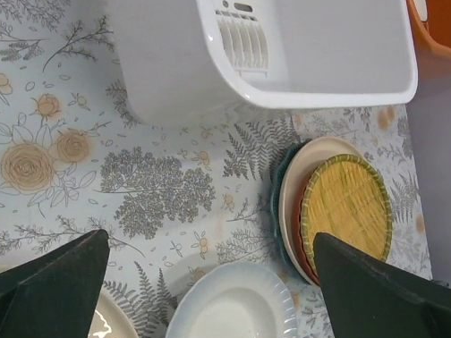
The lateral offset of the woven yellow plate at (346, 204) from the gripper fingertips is 17.8 centimeters to the right.
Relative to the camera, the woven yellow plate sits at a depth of 46.6 centimeters.
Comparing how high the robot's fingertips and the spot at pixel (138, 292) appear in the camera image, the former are higher.
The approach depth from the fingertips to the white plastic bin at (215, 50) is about 10.2 centimeters.
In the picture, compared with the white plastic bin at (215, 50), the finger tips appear lower.
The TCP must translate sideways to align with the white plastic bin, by 0.2 centimeters to the right.
